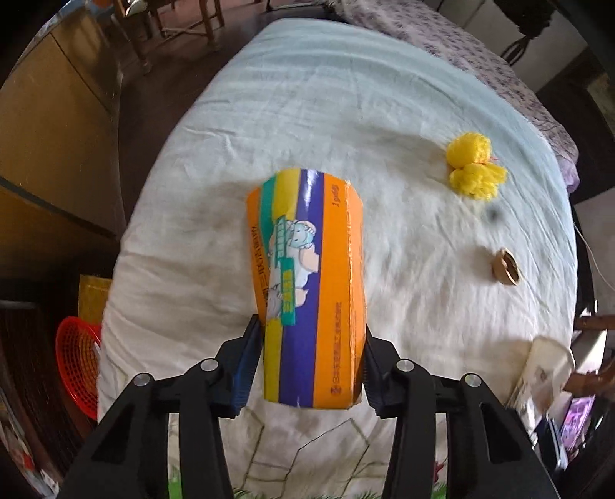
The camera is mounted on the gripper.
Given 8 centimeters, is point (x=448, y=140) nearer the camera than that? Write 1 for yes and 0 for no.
0
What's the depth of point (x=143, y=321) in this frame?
11.8 centimeters
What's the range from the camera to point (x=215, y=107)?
14.3 centimeters
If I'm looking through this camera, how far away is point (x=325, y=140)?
14.4 centimeters
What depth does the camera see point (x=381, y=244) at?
13.6 centimeters
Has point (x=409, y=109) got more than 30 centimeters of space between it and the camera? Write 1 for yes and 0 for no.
0
